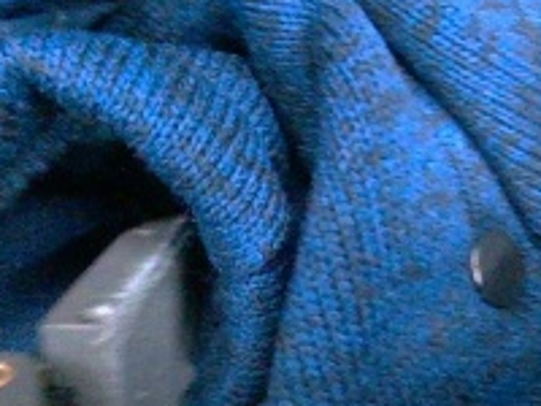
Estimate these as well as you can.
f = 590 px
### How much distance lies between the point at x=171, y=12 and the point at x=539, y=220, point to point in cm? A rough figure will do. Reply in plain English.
Taking depth into account, the point at x=171, y=12 and the point at x=539, y=220 are 6 cm apart.

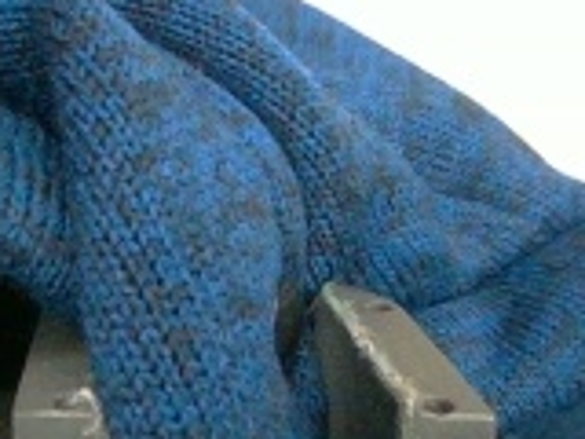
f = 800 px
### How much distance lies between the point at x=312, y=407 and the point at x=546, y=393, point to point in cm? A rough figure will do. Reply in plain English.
Taking depth into account, the point at x=312, y=407 and the point at x=546, y=393 are 3 cm apart.

